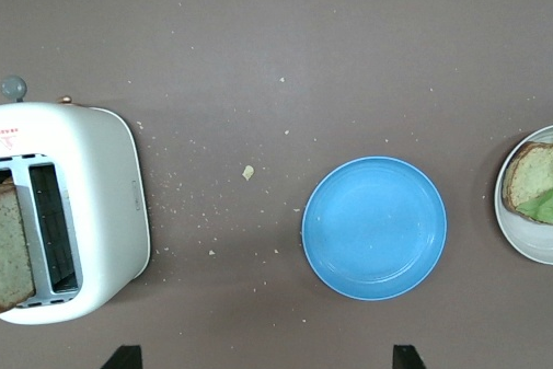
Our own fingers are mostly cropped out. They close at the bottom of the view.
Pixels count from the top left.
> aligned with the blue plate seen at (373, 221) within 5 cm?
No
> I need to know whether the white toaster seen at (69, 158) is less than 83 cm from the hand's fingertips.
Yes
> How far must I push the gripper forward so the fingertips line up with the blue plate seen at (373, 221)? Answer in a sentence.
Measured along the approach axis, the fingertips are short of the blue plate seen at (373, 221) by 432 mm.
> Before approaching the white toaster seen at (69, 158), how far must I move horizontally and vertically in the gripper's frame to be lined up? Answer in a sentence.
To line the gripper up with the white toaster seen at (69, 158) in its own frame, it should move 210 mm to the left and 74 mm up.
